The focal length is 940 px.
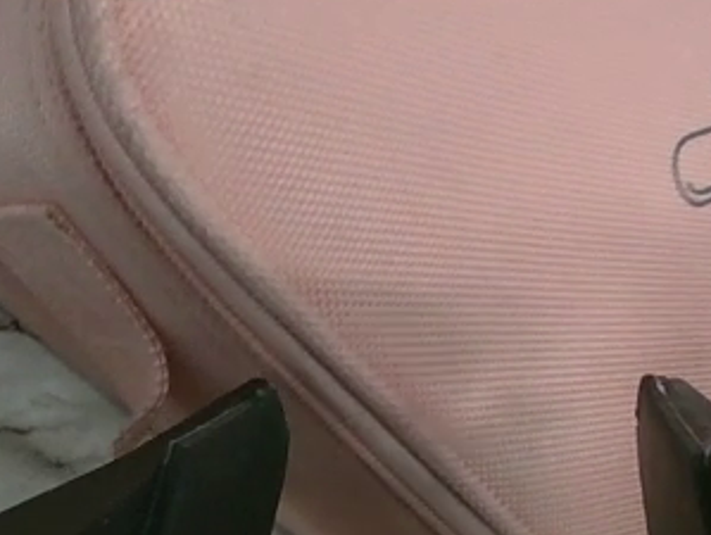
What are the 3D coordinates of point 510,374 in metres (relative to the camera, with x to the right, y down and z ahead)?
(0.029, 0.020, 0.171)

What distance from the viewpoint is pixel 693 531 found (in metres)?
0.100

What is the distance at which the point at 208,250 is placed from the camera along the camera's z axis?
13.6 centimetres

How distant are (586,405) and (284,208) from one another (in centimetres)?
7.8

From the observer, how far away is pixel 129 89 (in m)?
0.129

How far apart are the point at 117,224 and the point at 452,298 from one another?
5.6 cm

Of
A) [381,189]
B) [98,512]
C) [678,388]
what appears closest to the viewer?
[98,512]

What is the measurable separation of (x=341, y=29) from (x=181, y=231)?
4.1 centimetres

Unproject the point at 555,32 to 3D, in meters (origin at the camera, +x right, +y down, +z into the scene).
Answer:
(0.038, -0.045, 0.176)

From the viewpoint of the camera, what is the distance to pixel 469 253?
0.164 meters

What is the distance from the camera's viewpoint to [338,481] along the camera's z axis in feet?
0.569

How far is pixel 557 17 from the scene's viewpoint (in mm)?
177

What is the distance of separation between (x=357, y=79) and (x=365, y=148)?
0.011 m

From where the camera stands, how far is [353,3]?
14.9cm

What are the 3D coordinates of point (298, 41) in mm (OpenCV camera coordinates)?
(-8, -34, 143)

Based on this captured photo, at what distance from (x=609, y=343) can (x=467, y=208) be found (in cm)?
4.7

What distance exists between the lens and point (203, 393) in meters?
0.173

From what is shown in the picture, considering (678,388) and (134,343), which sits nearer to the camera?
(678,388)

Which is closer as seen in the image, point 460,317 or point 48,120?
point 48,120

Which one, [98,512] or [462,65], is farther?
[462,65]

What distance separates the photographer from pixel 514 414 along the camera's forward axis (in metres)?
0.172

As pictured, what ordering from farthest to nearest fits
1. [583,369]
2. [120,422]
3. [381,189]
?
[120,422] > [583,369] > [381,189]

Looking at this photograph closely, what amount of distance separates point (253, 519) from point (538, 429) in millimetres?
67
